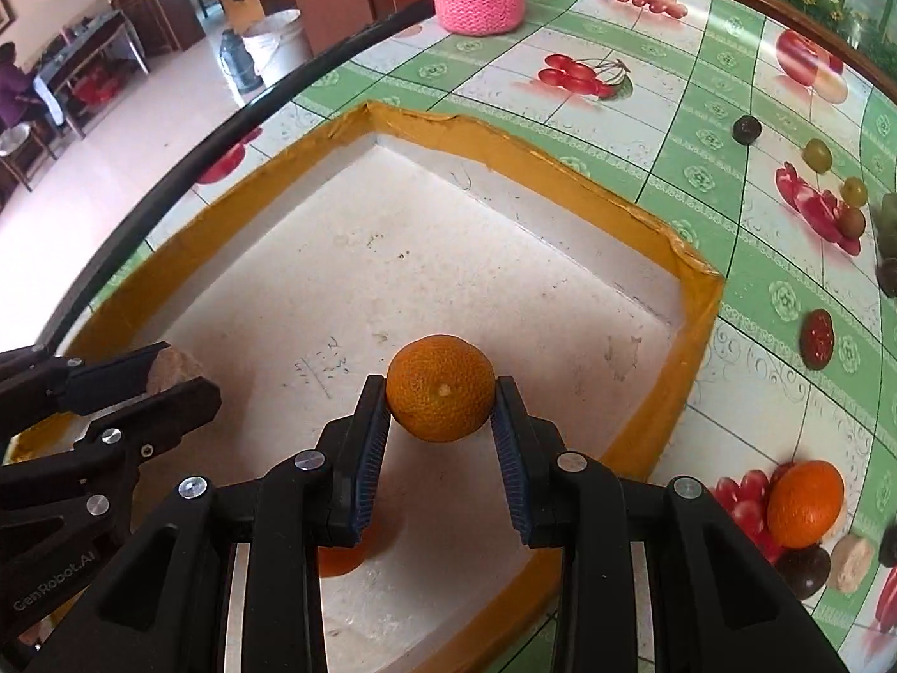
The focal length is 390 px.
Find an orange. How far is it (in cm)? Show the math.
Location: (439, 385)
Edges: (386, 388), (494, 388)
Size in the image = 494 - 386 = 108 px
Actual size: about 3.1 cm
Depth = focal length * actual size / size in the image = 390 * 3.1 / 108 = 11.2 cm
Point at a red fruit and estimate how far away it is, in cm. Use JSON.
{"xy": [550, 76], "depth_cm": 23.7}
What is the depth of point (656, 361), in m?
0.134
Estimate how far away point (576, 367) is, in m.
0.138
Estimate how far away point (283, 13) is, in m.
1.439
